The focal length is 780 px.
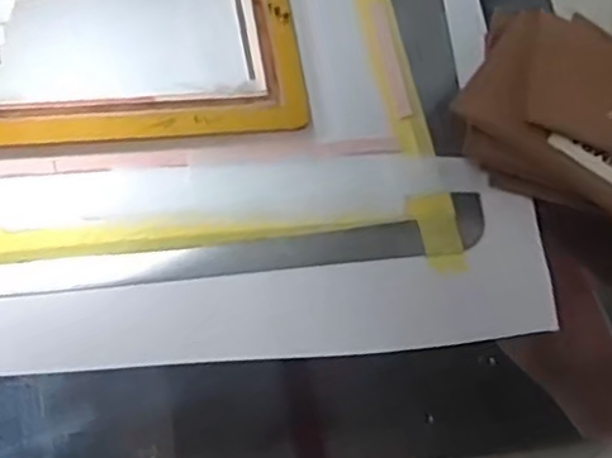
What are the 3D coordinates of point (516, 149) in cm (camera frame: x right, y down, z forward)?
(12.6, -4.8, 51.8)

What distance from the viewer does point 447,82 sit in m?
0.552

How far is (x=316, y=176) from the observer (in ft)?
1.649

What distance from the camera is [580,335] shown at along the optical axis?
1.901 feet

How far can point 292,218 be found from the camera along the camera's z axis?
1.613ft

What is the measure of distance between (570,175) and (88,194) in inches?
11.68

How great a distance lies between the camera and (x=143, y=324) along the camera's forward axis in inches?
17.60

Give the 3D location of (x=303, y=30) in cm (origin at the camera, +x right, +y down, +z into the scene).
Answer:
(-0.6, -13.3, 54.5)

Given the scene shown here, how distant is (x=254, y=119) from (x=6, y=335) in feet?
0.654

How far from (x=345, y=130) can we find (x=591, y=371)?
24.0cm

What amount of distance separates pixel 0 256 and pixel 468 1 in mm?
371

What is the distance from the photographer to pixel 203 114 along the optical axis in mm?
479

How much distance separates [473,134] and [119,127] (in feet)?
0.735

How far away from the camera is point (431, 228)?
0.504 m

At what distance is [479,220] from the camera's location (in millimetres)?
518

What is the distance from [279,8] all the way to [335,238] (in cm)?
15.6

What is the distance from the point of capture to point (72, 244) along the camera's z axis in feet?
1.453

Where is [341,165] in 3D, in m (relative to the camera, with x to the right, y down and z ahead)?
(0.019, -0.040, 0.512)
